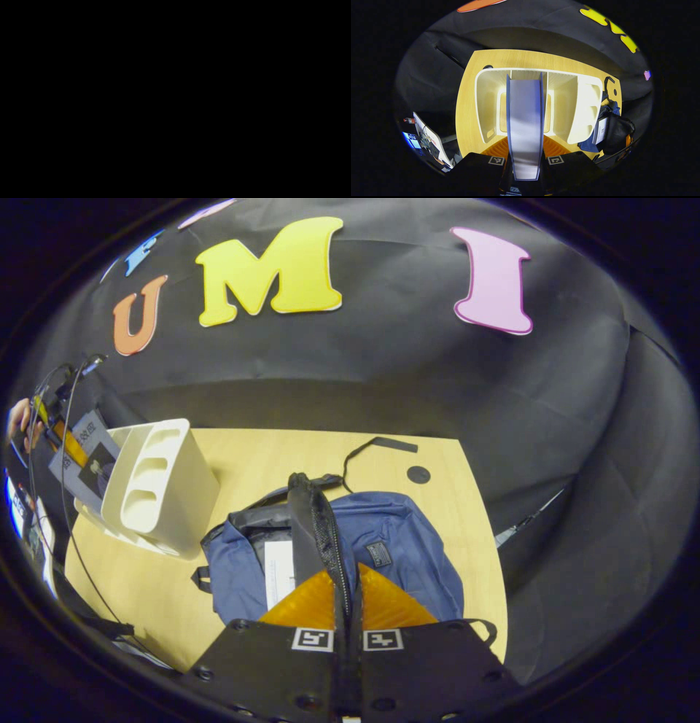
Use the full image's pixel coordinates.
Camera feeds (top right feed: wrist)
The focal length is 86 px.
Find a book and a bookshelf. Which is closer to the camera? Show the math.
Book: pixel (524, 122), depth: about 10.3 cm
Bookshelf: pixel (587, 108), depth: about 19.6 cm
Depths: 10.3 < 19.6
Closer: book
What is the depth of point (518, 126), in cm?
10.2
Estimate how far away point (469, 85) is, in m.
0.344
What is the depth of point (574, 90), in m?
0.198
